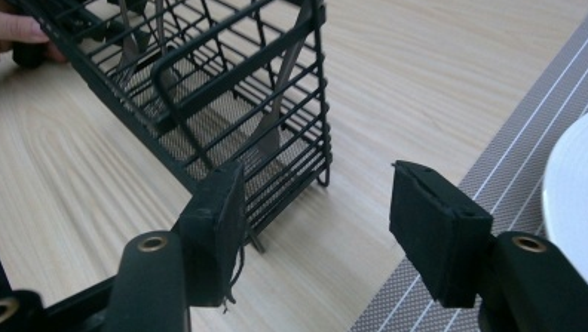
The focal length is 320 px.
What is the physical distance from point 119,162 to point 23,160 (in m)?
0.09

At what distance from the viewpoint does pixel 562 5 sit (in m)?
0.31

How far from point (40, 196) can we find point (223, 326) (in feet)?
0.61

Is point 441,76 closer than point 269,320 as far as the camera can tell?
No

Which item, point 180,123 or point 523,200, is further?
point 523,200

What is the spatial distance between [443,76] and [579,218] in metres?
0.15

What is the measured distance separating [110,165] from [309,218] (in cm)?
17.2

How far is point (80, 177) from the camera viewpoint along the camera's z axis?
0.854 feet

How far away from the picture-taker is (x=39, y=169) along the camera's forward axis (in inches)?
10.60

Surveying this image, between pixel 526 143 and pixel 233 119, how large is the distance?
0.22 meters

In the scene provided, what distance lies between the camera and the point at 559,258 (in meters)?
0.06

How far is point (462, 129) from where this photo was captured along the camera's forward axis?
0.24 metres

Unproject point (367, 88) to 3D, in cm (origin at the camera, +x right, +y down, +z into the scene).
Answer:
(6.3, -6.7, 27.9)

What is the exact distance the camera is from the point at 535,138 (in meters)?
0.23

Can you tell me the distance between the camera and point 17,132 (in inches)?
11.72

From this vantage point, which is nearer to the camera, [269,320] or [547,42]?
[269,320]

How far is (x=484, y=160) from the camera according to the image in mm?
226

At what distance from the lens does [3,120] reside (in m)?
0.31

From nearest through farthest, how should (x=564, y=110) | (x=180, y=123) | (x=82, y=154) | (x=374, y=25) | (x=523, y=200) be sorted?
(x=180, y=123) < (x=523, y=200) < (x=564, y=110) < (x=82, y=154) < (x=374, y=25)

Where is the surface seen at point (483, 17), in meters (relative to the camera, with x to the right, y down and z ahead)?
(0.185, -0.146, 0.314)

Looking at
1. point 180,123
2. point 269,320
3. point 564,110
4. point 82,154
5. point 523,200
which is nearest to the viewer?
point 180,123

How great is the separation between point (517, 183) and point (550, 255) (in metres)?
0.18

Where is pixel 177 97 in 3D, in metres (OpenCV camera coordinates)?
(-0.110, -0.065, 0.301)
